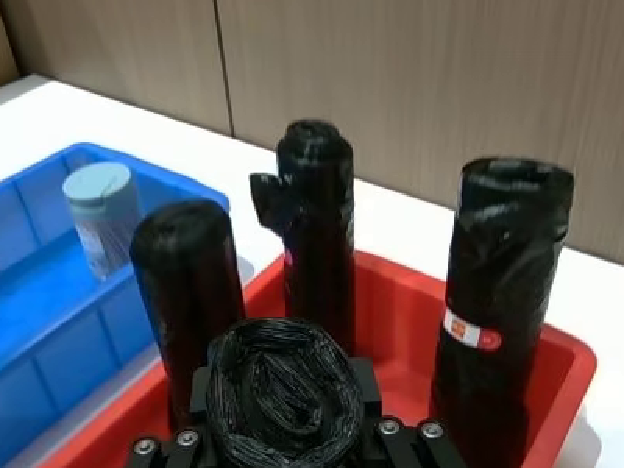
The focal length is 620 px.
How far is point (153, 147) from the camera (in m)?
0.657
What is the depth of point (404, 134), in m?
0.516
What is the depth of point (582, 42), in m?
0.392
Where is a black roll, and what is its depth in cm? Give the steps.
Location: (284, 401)
Opposite edges: (208, 419), (362, 411)
Apparent size = √((362 - 208)² + (419 - 411)²) = 154 px
Actual size ≈ 3.5 cm
Distance from the camera = focal length · actual size / apparent size = 620 · 3.5 / 154 = 14.1 cm
